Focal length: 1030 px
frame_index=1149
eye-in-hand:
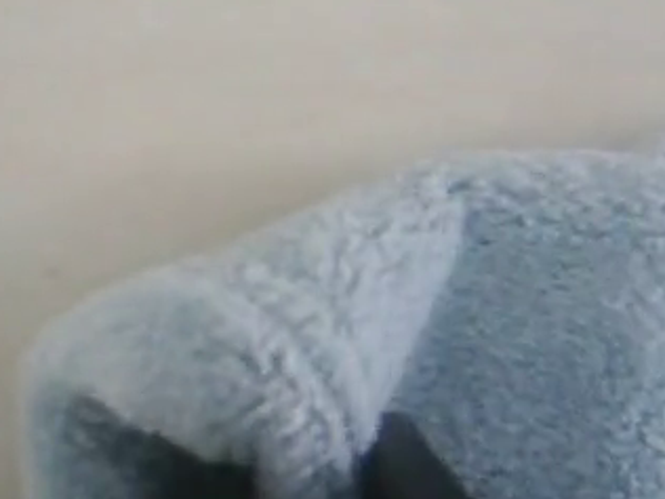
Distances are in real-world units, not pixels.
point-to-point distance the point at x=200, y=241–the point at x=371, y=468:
1.8 inches
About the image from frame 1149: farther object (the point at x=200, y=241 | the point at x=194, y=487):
the point at x=200, y=241
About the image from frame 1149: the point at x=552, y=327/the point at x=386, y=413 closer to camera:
the point at x=386, y=413
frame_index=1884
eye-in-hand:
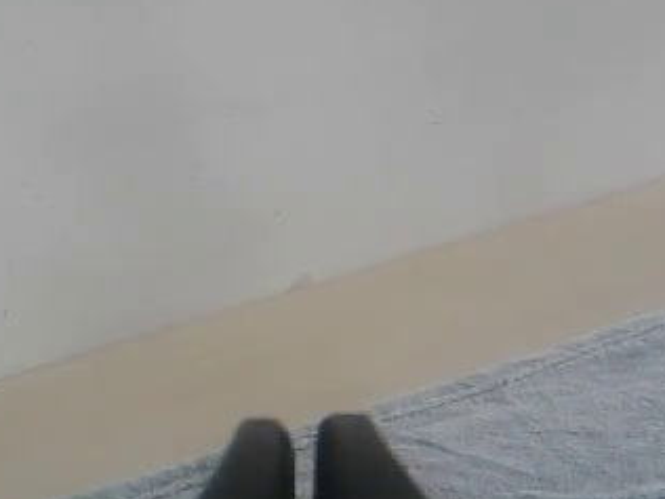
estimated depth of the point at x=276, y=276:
29.9 inches
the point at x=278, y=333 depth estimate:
28.4 inches
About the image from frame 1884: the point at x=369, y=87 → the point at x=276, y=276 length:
6.0 inches
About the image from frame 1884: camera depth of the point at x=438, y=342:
27.0 inches
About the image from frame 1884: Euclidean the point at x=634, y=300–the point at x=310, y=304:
8.9 inches
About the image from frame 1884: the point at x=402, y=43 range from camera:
28.7 inches
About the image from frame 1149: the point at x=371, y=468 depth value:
4.0 inches
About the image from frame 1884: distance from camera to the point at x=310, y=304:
29.8 inches
